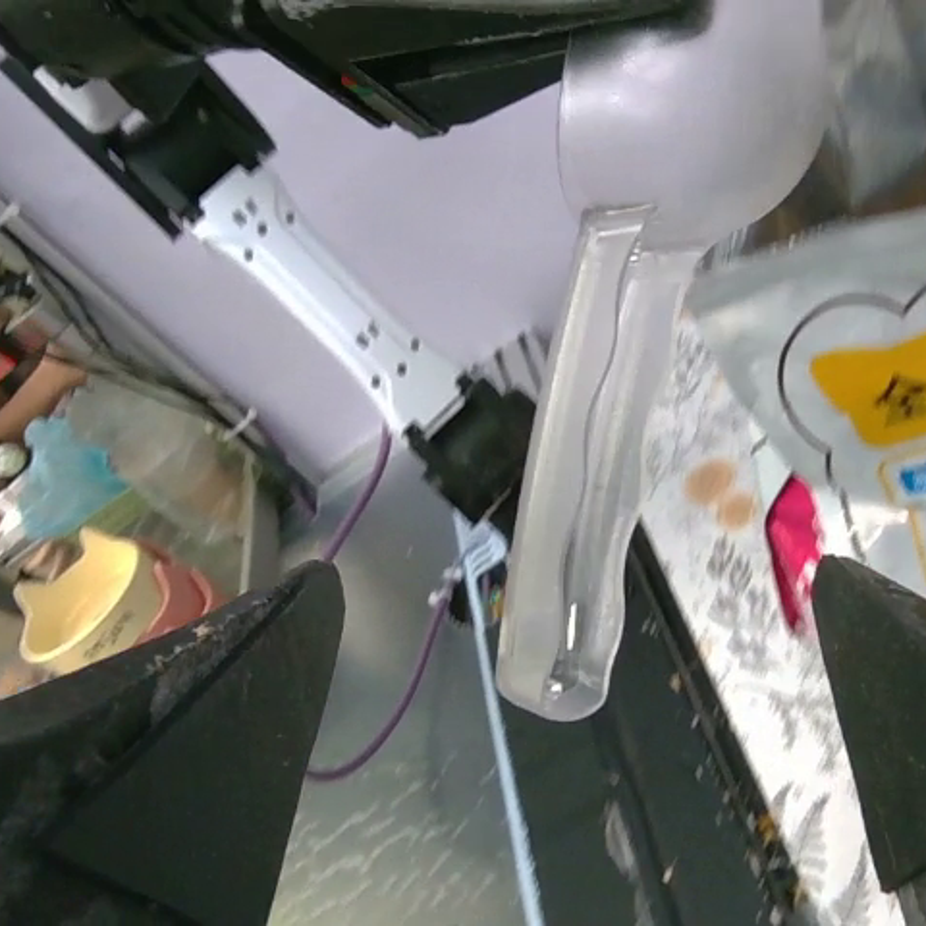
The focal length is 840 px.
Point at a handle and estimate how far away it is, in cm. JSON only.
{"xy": [616, 338], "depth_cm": 18.8}
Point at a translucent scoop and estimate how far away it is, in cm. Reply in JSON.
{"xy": [695, 91], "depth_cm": 16.3}
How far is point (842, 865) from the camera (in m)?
0.383
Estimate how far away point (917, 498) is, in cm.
26.6
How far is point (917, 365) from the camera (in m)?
0.236
